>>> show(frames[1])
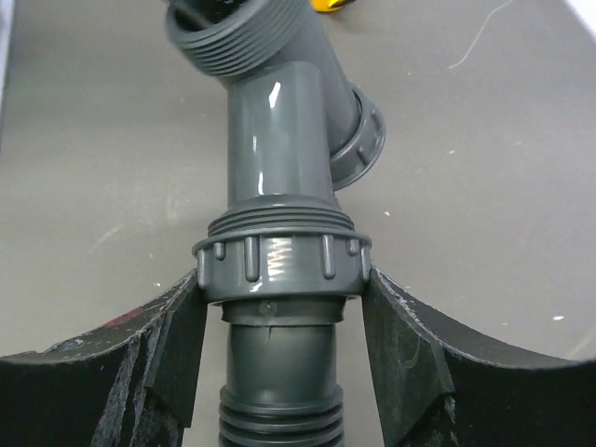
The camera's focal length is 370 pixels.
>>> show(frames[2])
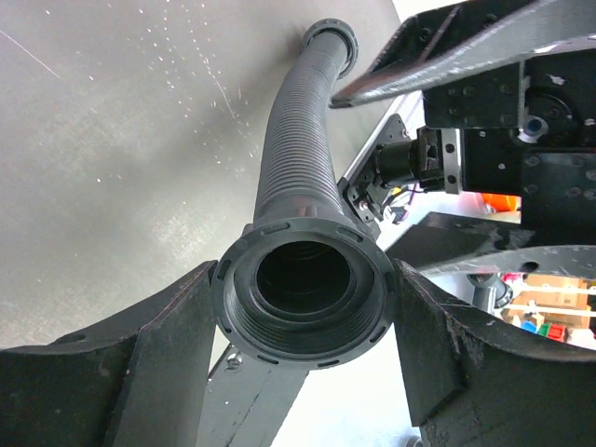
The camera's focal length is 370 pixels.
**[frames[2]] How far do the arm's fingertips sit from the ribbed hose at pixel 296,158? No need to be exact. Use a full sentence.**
The gap between the jaw tips and the ribbed hose at pixel 296,158 is about 7 centimetres.

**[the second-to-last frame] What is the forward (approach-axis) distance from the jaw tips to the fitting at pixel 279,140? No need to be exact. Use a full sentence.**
In the gripper's forward direction, the gap from the tips to the fitting at pixel 279,140 measures 3 centimetres.

